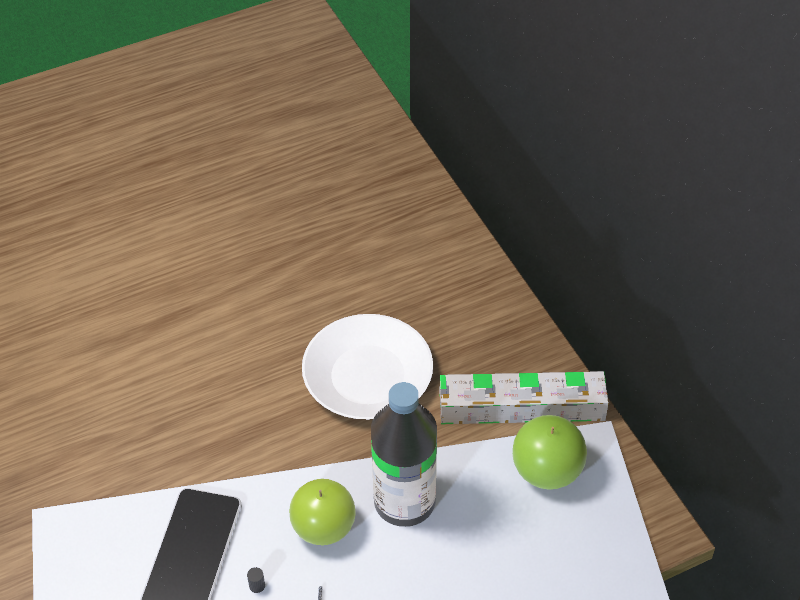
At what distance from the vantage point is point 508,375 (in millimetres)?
1636

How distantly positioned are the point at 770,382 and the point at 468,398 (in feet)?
1.14

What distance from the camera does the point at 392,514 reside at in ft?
5.04

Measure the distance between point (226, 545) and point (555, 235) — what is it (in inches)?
29.78

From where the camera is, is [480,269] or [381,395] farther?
[480,269]

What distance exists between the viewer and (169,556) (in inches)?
59.91

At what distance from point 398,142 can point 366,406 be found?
0.44m

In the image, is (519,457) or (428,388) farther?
(428,388)

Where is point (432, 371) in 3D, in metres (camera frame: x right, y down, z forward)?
(0.038, 0.083, 1.660)

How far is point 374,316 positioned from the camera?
5.618 ft

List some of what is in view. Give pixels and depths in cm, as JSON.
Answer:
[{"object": "plate", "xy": [364, 363], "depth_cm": 169.0}, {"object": "cap", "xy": [256, 580], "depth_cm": 148.4}]

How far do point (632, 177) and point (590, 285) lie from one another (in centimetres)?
27.0

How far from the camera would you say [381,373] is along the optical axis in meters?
1.68

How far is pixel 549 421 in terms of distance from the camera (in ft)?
5.08

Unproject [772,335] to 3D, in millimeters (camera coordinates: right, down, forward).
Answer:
(415, 40, 1592)

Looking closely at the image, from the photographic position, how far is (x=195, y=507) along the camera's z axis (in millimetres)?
1560

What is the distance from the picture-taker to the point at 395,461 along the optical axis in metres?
1.45

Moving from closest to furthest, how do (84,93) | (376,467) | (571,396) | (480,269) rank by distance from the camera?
(376,467), (571,396), (480,269), (84,93)
